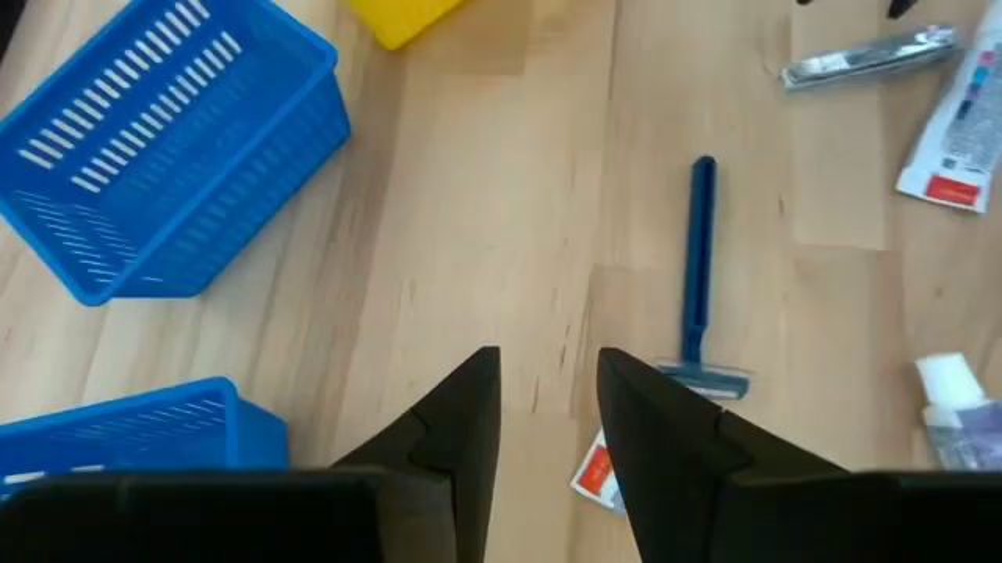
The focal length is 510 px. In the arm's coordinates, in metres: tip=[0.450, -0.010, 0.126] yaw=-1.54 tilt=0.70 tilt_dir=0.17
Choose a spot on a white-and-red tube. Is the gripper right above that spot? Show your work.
White-and-red tube: pixel (592, 471)
Spot straight below the gripper: (563, 422)
Offset right in the image: about 0.012 m
Offset up in the image: about -0.020 m
Image right, in the arm's axes = (cos(yaw), sin(yaw)) = (cos(-1.54), sin(-1.54)) = (0.031, -1.000)
Image up, in the arm's axes = (-sin(yaw), cos(yaw)) = (1.000, 0.031)
Move = offset right * image right + offset up * image up = 0.012 * (0.031, -1.000) + (-0.020) * (1.000, 0.031) = (-0.020, -0.013) m
New position = tip + move = (0.450, -0.010) + (-0.020, -0.013) = (0.430, -0.023) m
Length of the move = sqrt((-0.020)^2 + (-0.013)^2) = 0.024 m
Lined up (within 0.02 m)? 0.024 >= 0.02, so no
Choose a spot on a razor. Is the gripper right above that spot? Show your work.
Razor: pixel (699, 265)
Spot straight below the gripper: (563, 422)
Offset right in the image: about 0.066 m
Offset up in the image: about 0.070 m
Image right, in the arm's axes = (cos(yaw), sin(yaw)) = (cos(-1.54), sin(-1.54)) = (0.031, -1.000)
Image up, in the arm's axes = (-sin(yaw), cos(yaw)) = (1.000, 0.031)
Move = offset right * image right + offset up * image up = 0.066 * (0.031, -1.000) + 0.070 * (1.000, 0.031) = (0.072, -0.064) m
New position = tip + move = (0.450, -0.010) + (0.072, -0.064) = (0.522, -0.074) m
Length of the move = sqrt(0.072^2 + (-0.064)^2) = 0.096 m
Lined up (within 0.02 m)? 0.096 >= 0.02, so no
